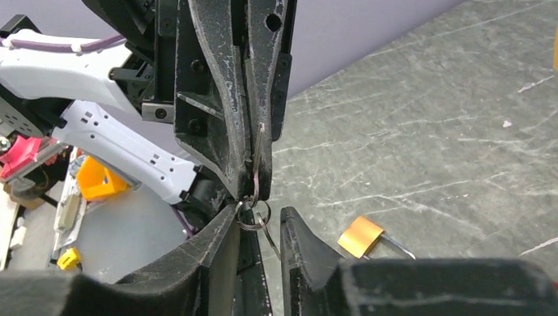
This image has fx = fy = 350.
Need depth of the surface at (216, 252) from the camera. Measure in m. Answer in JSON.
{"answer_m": 0.098}
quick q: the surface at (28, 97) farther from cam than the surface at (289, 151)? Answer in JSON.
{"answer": false}
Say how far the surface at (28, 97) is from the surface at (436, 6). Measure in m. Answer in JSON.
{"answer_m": 0.773}
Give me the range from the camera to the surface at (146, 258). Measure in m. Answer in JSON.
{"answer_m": 0.710}
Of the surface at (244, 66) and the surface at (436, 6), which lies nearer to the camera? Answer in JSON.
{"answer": "surface at (244, 66)"}
